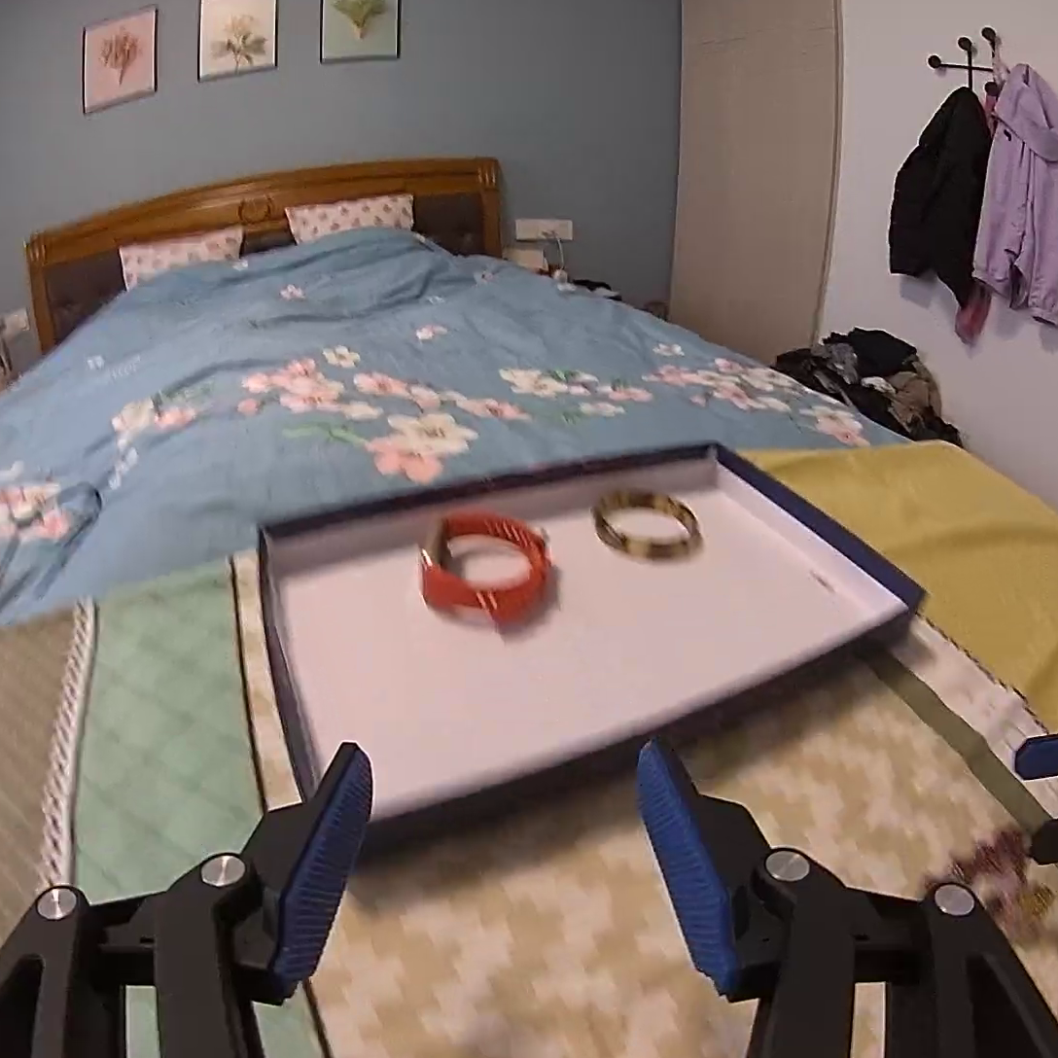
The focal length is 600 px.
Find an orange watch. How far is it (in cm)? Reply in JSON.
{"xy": [505, 602], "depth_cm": 27.3}
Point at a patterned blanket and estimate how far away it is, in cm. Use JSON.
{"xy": [510, 1010], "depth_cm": 14.6}
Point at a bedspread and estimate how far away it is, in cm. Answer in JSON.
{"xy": [353, 365], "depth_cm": 84.0}
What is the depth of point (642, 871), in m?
0.183
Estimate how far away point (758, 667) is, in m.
0.259
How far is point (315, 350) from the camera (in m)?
0.860
